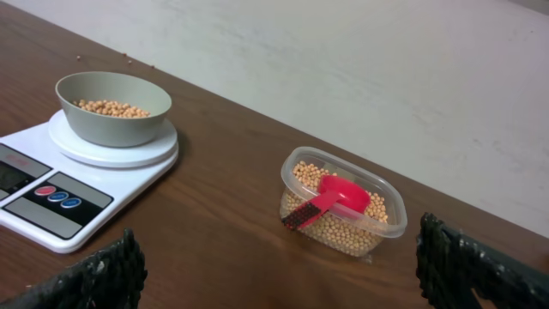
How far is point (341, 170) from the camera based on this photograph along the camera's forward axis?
1.304ft

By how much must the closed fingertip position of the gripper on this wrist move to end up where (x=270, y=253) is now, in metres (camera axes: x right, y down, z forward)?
(-0.001, 0.078, 0.217)

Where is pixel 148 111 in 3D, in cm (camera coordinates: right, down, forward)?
(-16.7, -5.6, 37.6)

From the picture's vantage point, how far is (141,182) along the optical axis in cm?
30.5

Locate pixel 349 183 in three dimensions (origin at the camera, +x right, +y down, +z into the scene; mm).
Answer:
(99, 39, 356)

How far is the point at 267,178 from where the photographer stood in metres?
0.431

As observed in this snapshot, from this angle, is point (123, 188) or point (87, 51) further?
point (87, 51)

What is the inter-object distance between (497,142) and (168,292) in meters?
0.635

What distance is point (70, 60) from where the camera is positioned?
1.771ft

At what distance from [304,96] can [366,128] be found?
14.8cm

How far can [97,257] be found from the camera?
0.248 ft

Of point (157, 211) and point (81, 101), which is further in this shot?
point (81, 101)

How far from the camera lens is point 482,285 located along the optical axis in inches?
2.63

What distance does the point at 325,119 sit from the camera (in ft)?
1.992

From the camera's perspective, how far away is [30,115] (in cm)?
36.8

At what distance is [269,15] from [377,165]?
38.8 centimetres

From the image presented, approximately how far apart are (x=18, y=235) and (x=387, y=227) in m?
0.351

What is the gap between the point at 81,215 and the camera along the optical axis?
0.251m

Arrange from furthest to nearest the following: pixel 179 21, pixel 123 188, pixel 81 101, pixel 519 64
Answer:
pixel 179 21 > pixel 519 64 > pixel 81 101 > pixel 123 188

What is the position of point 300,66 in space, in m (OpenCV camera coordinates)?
(0.059, -0.177, 0.572)

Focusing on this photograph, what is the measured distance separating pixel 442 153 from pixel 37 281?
0.659 metres

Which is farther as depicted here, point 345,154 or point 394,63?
point 345,154

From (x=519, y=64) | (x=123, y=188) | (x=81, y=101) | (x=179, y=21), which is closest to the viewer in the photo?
(x=123, y=188)

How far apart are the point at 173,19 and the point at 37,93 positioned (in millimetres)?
304

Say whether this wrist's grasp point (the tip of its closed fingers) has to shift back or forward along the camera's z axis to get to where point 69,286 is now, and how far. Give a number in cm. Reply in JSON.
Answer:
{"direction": "back", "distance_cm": 3.1}

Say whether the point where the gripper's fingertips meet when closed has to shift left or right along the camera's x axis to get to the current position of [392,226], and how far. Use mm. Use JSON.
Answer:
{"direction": "right", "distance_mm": 135}

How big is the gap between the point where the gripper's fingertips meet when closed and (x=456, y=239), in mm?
56
